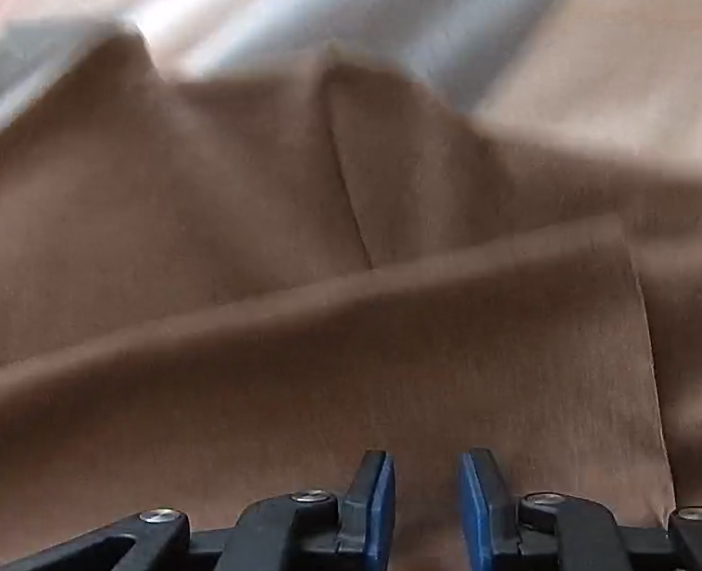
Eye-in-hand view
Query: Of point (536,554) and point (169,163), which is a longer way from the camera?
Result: point (169,163)
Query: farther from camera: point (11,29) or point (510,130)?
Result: point (11,29)
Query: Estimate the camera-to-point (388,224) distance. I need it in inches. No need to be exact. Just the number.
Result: 8
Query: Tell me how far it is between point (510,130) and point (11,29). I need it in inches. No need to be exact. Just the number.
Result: 15
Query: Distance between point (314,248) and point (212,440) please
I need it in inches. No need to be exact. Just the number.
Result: 3
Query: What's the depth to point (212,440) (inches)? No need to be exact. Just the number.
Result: 8
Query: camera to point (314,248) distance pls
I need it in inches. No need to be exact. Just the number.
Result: 9
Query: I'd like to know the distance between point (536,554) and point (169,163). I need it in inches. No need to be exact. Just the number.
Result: 8
